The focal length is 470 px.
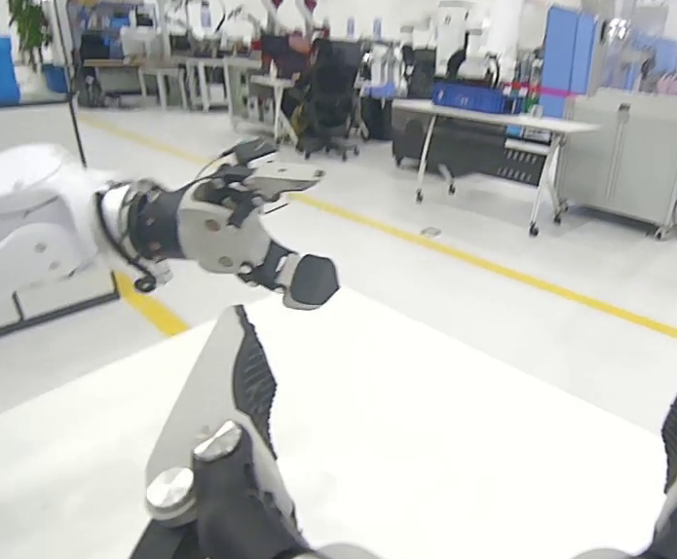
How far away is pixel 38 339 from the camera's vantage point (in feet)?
7.275

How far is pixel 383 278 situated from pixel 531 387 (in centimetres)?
201.0

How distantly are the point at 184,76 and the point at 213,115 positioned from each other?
582mm

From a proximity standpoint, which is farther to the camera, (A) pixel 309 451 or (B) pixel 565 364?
(B) pixel 565 364

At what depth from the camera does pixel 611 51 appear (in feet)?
10.005

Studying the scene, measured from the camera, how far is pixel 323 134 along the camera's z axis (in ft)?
17.426

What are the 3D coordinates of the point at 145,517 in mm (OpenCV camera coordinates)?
(-200, 250, 533)

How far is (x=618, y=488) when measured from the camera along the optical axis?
1.517 feet

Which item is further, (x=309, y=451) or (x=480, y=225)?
(x=480, y=225)

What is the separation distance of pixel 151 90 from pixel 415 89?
378.7 centimetres

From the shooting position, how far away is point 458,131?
365.7 cm

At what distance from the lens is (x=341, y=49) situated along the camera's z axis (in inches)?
199.06

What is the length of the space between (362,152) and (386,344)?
5003 millimetres

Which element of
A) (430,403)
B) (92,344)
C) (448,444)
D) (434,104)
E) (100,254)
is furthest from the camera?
(434,104)

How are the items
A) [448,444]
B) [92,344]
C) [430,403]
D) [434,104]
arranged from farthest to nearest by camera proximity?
[434,104] > [92,344] > [430,403] > [448,444]

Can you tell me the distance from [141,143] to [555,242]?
428.9 centimetres

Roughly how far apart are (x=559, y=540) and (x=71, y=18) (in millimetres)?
6958

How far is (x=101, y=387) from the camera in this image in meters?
0.734

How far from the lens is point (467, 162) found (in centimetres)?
367.1

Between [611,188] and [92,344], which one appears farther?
[611,188]

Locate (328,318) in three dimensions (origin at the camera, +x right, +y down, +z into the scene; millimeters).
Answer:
(-11, 68, 832)

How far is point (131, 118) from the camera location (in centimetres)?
652.8

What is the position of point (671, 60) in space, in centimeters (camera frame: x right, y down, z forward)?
(232.1, -157.3, 280.6)
